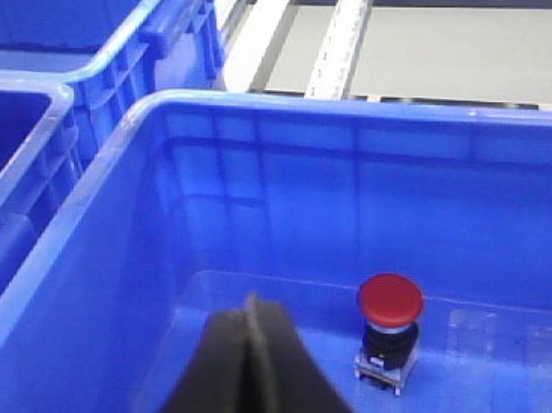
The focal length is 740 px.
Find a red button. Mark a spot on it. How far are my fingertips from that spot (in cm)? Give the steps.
Where the fingertips would meet: at (252, 363), depth ~ 11.7 cm
Red button: at (390, 298), depth ~ 44.4 cm
Forward = object depth - fingertip depth = 44.4 - 11.7 = 32.7 cm
Right of the fingertips ~ 9.1 cm
Down from the fingertips ~ 5.1 cm
Total distance = sqrt(forward**2 + right**2 + down**2) = sqrt(32.7**2 + 9.1**2 + 5.1**2) = 34.3 cm
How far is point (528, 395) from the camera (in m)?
0.467
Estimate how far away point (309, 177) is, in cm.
49.2
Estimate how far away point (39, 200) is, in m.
0.465
